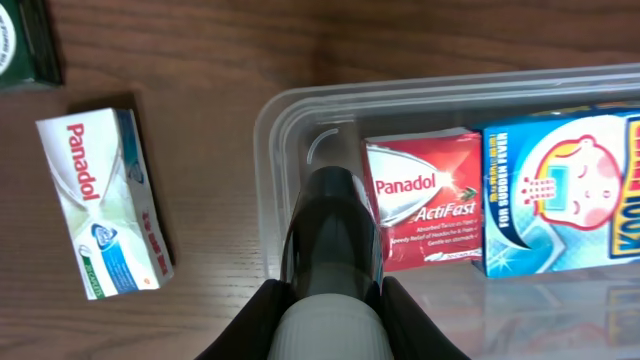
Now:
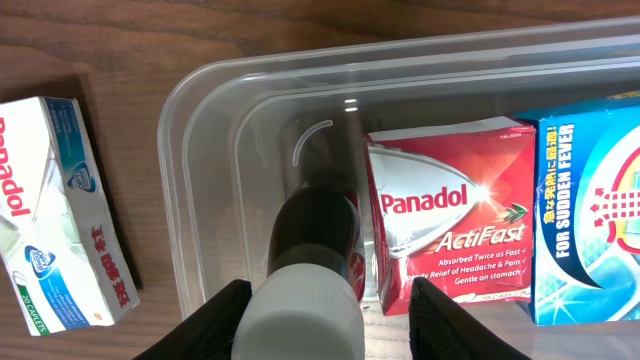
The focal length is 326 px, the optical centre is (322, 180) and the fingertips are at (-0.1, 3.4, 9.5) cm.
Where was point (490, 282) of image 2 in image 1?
[453, 244]
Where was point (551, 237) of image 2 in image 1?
[495, 212]
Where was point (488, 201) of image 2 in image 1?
[450, 185]
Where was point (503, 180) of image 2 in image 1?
[460, 170]
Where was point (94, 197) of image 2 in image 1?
[143, 187]
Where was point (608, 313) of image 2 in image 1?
[536, 267]
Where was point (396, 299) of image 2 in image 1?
[387, 257]
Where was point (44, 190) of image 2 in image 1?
[112, 179]
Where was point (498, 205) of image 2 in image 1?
[457, 188]
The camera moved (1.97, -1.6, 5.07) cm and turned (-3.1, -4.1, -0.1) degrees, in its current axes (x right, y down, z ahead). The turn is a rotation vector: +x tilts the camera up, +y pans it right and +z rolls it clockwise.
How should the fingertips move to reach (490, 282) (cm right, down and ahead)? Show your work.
Same point in image 1: (453, 244)
Lens distortion: small
Without the rotation = (453, 244) rotated by (3.1, 4.1, 0.1) degrees = (479, 228)
Shift in y = 228 − 282 = -54 px
Pixels from centre = 228 − 180 = 48 px
Depth = (focal length × move down − pixels from centre × move ahead) ÷ shift = (326 × (-1.6) − 48 × 5.07) ÷ (-54) = (-521.6 − 243.36) ÷ (-54) = -764.96 ÷ (-54) = 14.2 cm
Right of the camera = (x − centre x) × depth ÷ focal length = (490 − 322) × 14.2 ÷ 326 = 7.3 cm
Down from the camera = (y − centre y) × depth ÷ focal length = (282 − 180) × 14.2 ÷ 326 = 4.4 cm
From the fingertips = (right, down, depth) − fingertips = (7.3, 4.4, 14.2) − (-0.1, 3.4, 9.5) = (7.4, 1.0, 4.7) cm
Would closing now pinch that exact spot? no
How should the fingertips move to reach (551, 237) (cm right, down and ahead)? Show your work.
Same point in image 1: (495, 212)
Lens distortion: small
Without the rotation = (495, 212) rotated by (3.1, 4.1, 0.1) degrees = (525, 196)
Shift in y = 196 − 237 = -41 px
Pixels from centre = 196 − 180 = 16 px
Depth = (focal length × move down − pixels from centre × move ahead) ÷ shift = (326 × (-1.6) − 16 × 5.07) ÷ (-41) = (-521.6 − 81.12) ÷ (-41) = -602.72 ÷ (-41) = 14.7 cm
Right of the camera = (x − centre x) × depth ÷ focal length = (551 − 322) × 14.7 ÷ 326 = 10.3 cm
Down from the camera = (y − centre y) × depth ÷ focal length = (237 − 180) × 14.7 ÷ 326 = 2.6 cm
From the fingertips = (right, down, depth) − fingertips = (10.3, 2.6, 14.7) − (-0.1, 3.4, 9.5) = (10.4, -0.8, 5.2) cm
Would closing now pinch that exact spot? no
